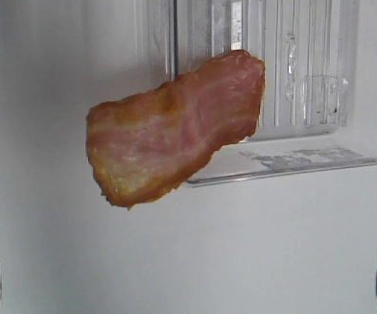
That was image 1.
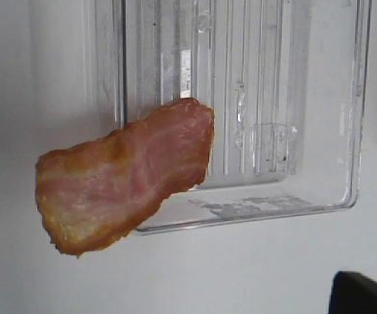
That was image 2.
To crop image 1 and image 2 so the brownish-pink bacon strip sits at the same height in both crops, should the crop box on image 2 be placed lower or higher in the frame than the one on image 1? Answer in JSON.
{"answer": "lower"}
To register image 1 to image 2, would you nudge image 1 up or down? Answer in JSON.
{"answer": "down"}
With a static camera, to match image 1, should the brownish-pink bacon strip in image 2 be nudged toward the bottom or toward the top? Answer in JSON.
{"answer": "toward the top"}
